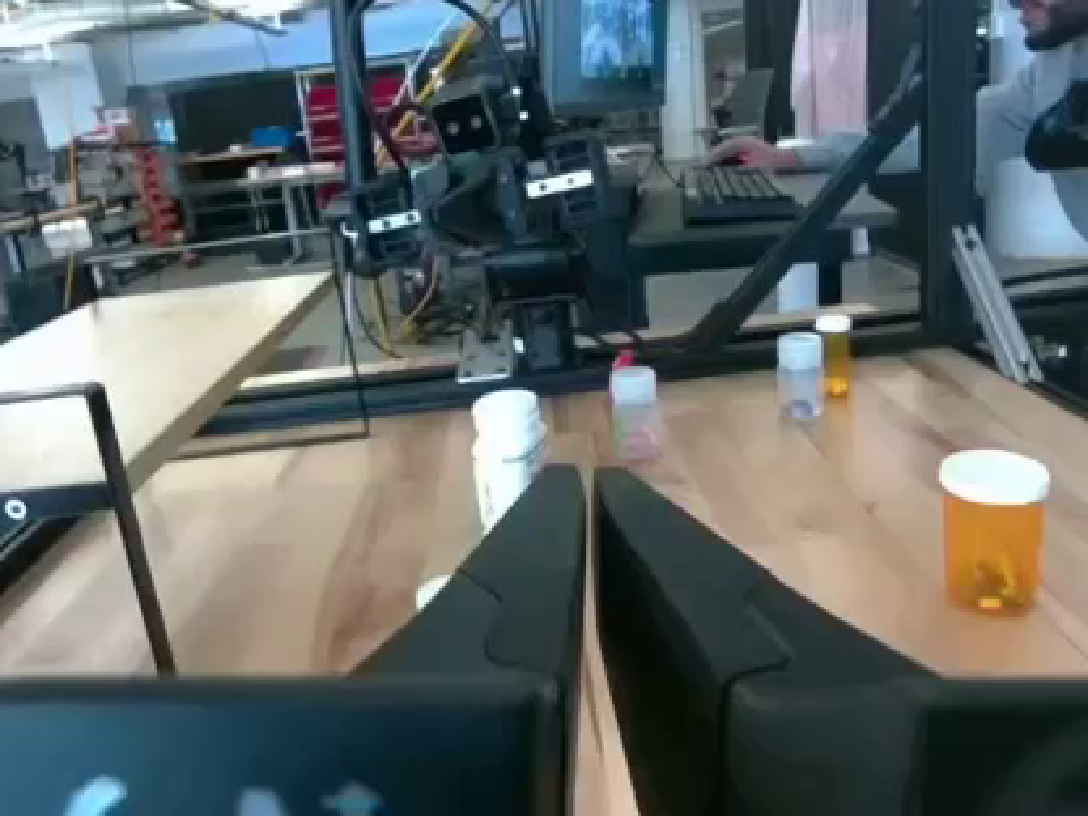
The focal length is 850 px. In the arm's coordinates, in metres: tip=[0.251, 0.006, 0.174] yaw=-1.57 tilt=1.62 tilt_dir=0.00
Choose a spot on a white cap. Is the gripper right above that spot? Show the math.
White cap: at (992, 477)
Going straight down, the gripper lands: below the picture
Offset right in the picture ≈ 0.174 m
Offset up in the picture ≈ 0.218 m
Picture right, in the arm's axes = (cos(yaw), sin(yaw)) = (cos(-1.57), sin(-1.57)) = (0.001, -1.000)
Picture up, in the arm's axes = (-sin(yaw), cos(yaw)) = (1.000, 0.001)
Move = offset right × picture right + offset up × picture up = 0.174 × (0.001, -1.000) + 0.218 × (1.000, 0.001) = (0.218, -0.174) m
Target = tip + move = (0.251, 0.006) + (0.218, -0.174) = (0.469, -0.168) m
Length of the move = √(0.218² + (-0.174)²) = 0.279 m
Lined up (within 0.02 m)? 0.279 ≥ 0.02, so no
